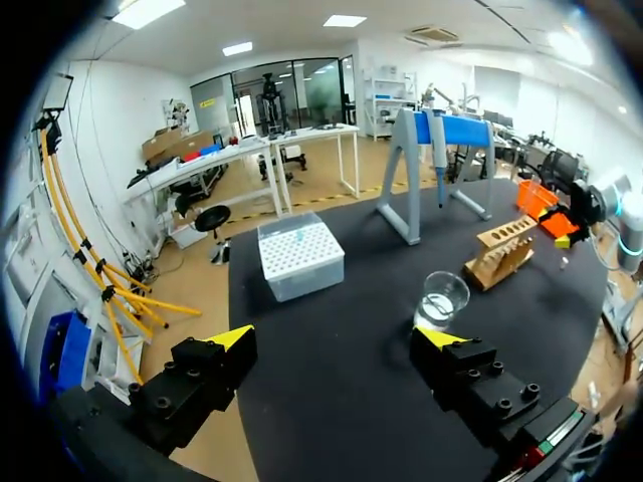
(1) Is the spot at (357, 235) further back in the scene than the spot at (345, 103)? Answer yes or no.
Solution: No.
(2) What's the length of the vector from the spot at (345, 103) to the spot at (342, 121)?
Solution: 0.53 m.
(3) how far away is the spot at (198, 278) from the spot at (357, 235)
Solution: 1.52 m.
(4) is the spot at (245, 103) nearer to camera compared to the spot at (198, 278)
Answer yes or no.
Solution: No.
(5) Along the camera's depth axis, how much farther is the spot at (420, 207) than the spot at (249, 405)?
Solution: 0.33 m.
